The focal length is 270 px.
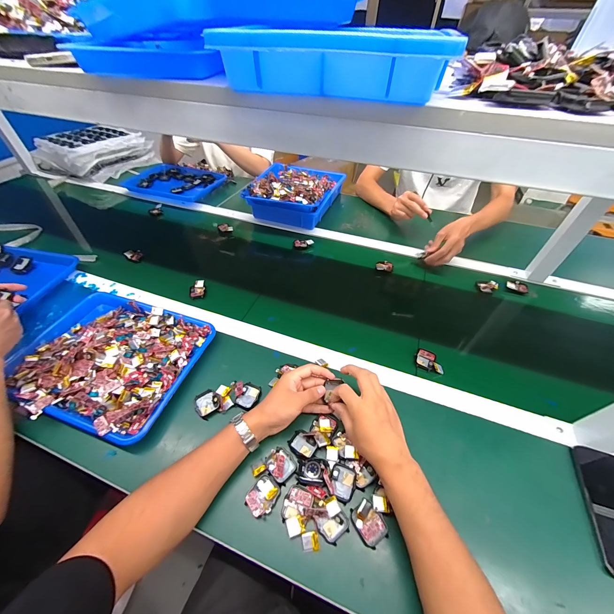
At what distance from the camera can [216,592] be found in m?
0.44

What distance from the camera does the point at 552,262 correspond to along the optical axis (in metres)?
0.64

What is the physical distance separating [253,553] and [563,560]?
39.4cm

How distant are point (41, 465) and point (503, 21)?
127.9 cm

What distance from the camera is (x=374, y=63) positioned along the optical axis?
0.22m

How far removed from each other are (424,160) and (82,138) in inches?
53.50

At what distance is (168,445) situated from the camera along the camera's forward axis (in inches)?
16.84

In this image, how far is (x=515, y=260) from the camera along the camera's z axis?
2.475 feet

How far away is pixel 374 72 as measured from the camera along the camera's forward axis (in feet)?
0.74

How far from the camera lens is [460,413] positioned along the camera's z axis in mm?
458

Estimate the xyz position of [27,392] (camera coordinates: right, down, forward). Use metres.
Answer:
(-0.456, 0.140, 0.437)

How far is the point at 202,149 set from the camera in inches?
45.64

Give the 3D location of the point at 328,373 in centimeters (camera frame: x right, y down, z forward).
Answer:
(3.6, 11.0, 44.5)

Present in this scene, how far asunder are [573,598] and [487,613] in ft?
0.51

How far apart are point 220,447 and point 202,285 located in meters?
0.40

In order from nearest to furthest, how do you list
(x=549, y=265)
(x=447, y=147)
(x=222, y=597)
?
(x=447, y=147) → (x=222, y=597) → (x=549, y=265)

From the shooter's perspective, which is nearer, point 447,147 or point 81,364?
point 447,147

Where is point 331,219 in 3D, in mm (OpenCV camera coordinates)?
(85, -300, 920)

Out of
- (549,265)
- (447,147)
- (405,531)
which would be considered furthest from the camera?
(549,265)

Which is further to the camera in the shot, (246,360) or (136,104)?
(246,360)

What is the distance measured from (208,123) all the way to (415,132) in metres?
0.23

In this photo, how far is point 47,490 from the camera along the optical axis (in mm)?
471

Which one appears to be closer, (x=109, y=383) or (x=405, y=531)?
(x=405, y=531)
